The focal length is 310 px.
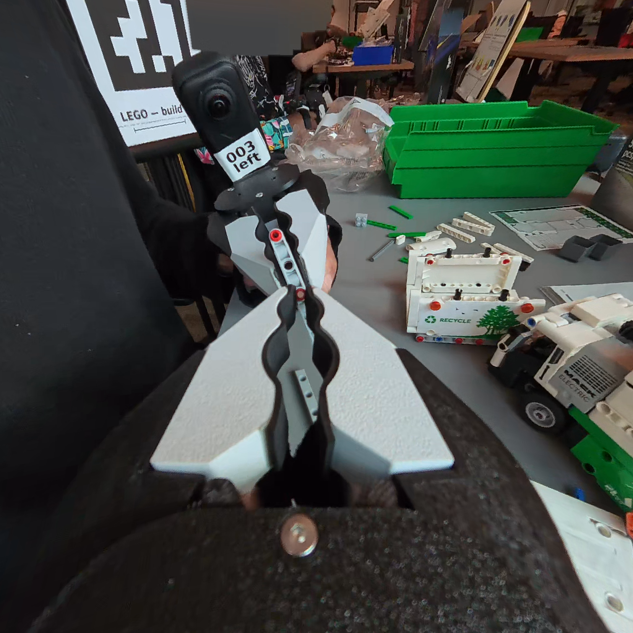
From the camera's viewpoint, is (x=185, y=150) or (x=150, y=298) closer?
(x=150, y=298)

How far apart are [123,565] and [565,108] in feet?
2.511

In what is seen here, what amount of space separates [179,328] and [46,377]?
153 mm

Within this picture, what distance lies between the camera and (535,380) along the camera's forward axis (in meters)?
0.227

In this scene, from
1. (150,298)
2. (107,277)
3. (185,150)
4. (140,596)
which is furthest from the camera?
(185,150)

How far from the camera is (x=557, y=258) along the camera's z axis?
386 millimetres

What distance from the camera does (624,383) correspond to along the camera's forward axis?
0.165 meters

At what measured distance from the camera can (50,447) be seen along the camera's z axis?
0.166 meters

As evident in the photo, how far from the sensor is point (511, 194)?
0.519m

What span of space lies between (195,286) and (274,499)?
0.880 feet

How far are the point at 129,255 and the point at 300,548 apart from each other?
0.850 feet

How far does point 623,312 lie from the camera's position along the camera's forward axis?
7.66 inches

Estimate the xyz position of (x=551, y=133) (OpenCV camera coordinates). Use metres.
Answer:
(0.324, -0.255, 0.449)

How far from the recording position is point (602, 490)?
7.59 inches

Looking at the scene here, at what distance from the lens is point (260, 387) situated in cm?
8.1

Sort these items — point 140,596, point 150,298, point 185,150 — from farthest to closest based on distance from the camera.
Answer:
point 185,150 → point 150,298 → point 140,596

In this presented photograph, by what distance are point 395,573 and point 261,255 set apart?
0.516ft

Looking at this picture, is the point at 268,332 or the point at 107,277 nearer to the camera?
the point at 268,332

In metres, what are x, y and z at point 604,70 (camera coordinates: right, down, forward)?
(2.254, -1.943, 2.579)

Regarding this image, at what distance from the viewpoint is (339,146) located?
1.870 ft

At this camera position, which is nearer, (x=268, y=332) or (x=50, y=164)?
(x=268, y=332)

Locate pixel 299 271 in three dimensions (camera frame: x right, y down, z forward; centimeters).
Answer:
(-1.1, -2.4, 16.5)

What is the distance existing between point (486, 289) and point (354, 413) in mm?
289
